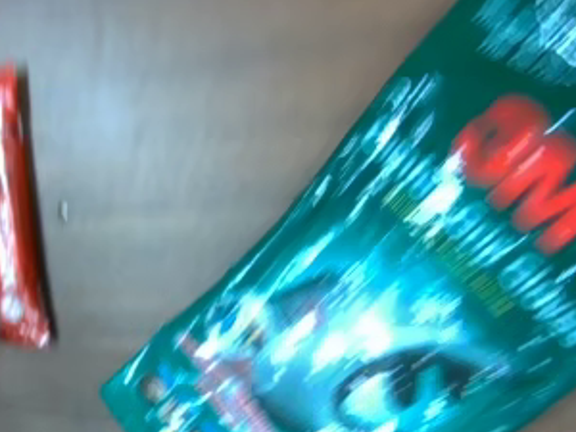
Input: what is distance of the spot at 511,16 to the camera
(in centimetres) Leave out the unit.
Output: 24
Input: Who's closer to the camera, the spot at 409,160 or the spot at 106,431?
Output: spot at 409,160
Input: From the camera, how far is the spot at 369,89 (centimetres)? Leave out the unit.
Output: 27
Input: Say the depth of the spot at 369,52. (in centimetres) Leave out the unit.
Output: 27
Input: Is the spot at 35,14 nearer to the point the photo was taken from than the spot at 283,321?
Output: No
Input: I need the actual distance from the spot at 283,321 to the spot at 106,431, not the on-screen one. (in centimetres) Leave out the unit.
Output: 13
